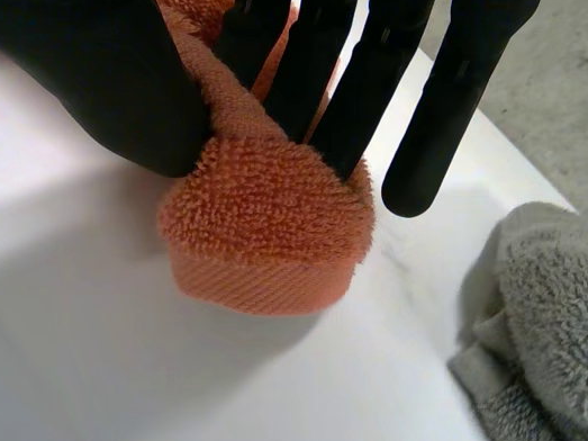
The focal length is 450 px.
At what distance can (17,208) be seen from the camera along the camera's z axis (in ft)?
0.381

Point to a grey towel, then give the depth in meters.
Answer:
(554,341), 0.155 meters

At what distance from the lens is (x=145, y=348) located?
11.8 cm

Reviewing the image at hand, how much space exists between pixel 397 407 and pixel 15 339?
0.124 meters

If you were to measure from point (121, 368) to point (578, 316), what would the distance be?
145 millimetres

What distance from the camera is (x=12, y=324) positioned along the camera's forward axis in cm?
10.2

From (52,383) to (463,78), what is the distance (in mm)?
127

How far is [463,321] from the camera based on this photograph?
212 mm

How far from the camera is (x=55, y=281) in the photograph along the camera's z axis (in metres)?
0.113

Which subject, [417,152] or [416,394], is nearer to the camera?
[417,152]

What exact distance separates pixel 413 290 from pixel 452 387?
4.2 cm

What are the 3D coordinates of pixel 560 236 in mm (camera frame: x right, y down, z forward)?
(118, 7, 202)

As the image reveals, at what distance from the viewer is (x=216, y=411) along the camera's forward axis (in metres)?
0.121

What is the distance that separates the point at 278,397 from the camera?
0.135 meters

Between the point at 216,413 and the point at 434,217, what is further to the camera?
the point at 434,217

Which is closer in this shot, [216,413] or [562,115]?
[216,413]

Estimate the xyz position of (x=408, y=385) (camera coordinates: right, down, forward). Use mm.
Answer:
(43, 61, 170)

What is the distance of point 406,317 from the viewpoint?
0.190 meters
